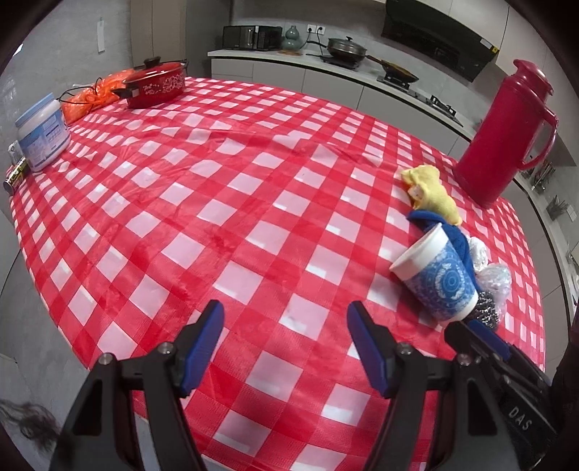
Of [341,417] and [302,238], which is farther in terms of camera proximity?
[302,238]

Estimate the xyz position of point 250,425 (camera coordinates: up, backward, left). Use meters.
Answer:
(-0.131, -0.121, 0.023)

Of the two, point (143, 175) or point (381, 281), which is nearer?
point (381, 281)

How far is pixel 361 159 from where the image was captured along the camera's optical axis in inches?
12.11

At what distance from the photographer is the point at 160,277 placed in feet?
0.577

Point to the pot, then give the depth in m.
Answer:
(159, 84), 0.355 m

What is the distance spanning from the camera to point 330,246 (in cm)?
21.8

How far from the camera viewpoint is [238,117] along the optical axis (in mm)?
360

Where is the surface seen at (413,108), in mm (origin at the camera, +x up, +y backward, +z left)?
(952, -1099, -902)

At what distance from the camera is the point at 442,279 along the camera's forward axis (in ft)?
0.501

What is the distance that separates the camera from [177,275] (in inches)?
7.06

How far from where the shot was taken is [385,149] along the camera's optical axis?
36.4cm

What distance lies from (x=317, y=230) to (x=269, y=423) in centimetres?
18.5

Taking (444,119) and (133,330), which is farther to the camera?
(444,119)

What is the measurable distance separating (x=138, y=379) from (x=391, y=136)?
1.815 feet

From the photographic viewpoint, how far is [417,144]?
419 millimetres

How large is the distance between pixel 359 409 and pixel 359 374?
0.032 meters

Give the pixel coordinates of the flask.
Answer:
(507, 133)

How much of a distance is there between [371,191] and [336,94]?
1467 mm

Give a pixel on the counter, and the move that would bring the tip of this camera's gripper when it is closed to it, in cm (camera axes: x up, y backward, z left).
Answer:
[224,202], offset (8.3, -10.3, 6.3)
